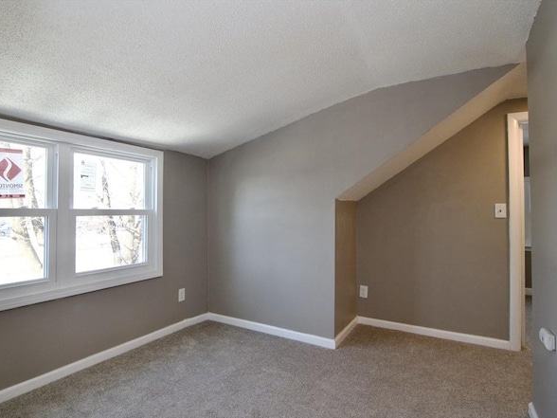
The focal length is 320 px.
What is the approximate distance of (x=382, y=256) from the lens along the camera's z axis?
3345 millimetres

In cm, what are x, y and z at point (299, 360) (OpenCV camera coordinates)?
(17, 123, 258)

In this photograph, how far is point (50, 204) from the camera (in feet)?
7.49

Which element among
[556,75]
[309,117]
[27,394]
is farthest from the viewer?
[309,117]

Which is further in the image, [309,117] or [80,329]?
[309,117]

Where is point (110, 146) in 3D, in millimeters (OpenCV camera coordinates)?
(-1414, -525, 2626)

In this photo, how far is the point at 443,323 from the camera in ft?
10.1

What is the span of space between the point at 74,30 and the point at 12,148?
3.91 feet

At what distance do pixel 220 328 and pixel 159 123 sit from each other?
2.09 m

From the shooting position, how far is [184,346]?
111 inches

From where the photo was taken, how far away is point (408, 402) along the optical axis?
204 cm

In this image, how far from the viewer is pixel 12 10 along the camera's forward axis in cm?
126

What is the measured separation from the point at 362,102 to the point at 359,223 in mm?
1301

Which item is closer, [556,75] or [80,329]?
[556,75]

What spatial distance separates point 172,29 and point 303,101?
1298 millimetres

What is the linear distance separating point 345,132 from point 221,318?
7.62 ft

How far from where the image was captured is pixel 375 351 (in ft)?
9.08

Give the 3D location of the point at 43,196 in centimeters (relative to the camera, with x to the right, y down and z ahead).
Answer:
(-171, -9, 226)

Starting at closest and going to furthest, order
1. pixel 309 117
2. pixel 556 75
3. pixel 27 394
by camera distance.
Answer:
pixel 556 75, pixel 27 394, pixel 309 117

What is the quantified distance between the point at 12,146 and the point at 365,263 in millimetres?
3200

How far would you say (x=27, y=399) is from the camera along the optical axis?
1.99 m

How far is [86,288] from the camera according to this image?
2.44 m
